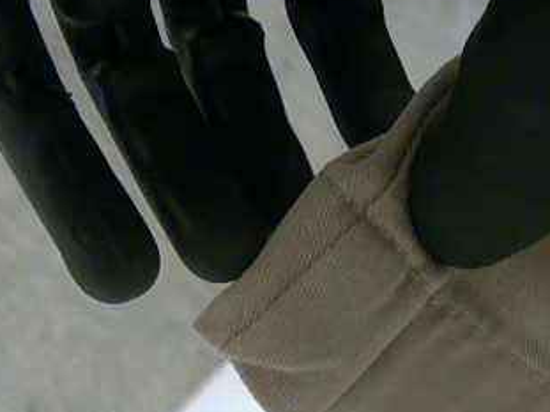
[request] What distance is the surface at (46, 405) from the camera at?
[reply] around 24.5 inches
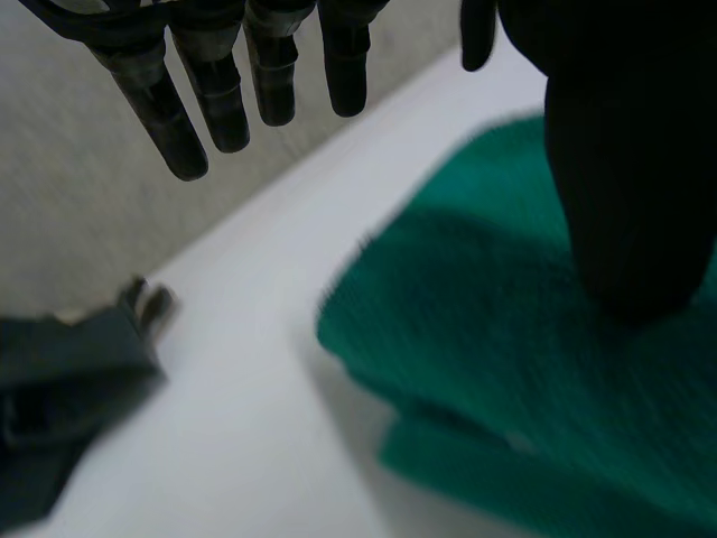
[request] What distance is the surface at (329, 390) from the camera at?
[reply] around 8.7 inches
